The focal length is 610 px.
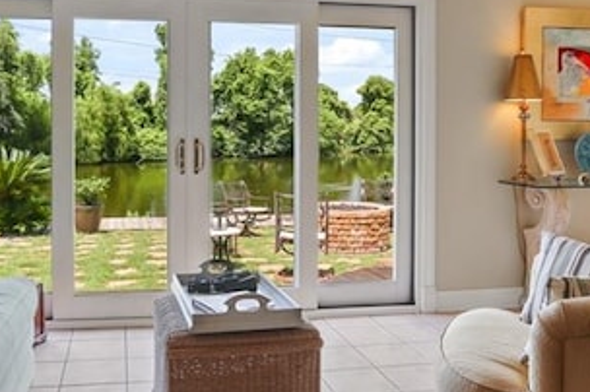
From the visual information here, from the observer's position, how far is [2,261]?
3661mm

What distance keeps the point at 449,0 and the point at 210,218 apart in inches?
84.6

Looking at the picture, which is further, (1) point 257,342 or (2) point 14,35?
(2) point 14,35

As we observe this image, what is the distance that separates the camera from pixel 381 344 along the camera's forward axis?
144 inches

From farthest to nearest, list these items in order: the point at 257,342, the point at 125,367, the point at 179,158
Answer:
the point at 179,158, the point at 125,367, the point at 257,342

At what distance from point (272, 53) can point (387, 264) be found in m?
1.65

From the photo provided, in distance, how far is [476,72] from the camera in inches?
168

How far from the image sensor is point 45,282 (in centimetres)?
370

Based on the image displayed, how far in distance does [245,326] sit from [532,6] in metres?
3.25

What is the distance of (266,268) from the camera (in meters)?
4.11

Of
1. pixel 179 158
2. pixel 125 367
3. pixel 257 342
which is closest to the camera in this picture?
pixel 257 342

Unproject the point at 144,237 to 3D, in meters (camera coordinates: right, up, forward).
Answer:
(-0.97, -0.26, 3.83)

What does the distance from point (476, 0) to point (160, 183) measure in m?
2.45

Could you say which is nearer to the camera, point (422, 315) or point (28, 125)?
point (28, 125)

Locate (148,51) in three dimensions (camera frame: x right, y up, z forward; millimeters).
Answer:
(-923, 908, 3670)

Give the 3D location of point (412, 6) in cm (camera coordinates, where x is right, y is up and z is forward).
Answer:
(77, 127, 412)

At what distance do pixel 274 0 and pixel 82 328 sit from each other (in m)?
2.39

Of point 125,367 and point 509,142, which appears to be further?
point 509,142

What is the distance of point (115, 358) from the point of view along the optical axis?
10.7 ft

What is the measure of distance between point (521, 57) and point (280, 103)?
163cm

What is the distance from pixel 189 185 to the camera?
150 inches

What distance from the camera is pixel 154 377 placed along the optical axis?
279 cm

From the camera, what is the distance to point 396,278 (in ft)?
14.4
